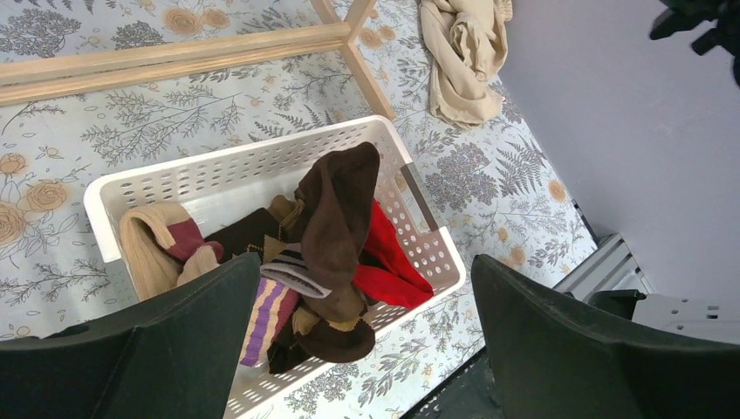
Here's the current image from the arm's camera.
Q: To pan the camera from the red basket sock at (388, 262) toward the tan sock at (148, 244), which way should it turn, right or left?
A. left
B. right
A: A
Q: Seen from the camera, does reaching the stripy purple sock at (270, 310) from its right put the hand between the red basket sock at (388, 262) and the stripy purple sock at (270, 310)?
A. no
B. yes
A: B
